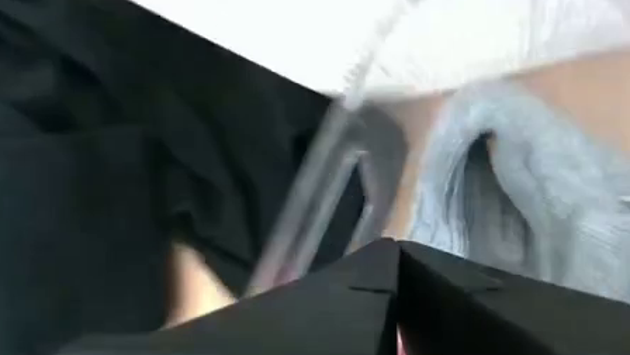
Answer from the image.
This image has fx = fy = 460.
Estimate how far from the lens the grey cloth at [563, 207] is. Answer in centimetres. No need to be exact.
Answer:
Approximately 16 centimetres.
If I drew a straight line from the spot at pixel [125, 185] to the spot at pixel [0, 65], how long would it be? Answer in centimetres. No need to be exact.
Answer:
I'd say 8 centimetres.
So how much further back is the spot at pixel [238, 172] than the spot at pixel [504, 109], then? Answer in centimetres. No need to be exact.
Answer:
Looks like 4 centimetres.
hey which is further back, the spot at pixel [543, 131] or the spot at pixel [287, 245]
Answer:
Looks like the spot at pixel [287, 245].
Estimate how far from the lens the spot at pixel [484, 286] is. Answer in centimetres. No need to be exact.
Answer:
It's roughly 6 centimetres from the lens.
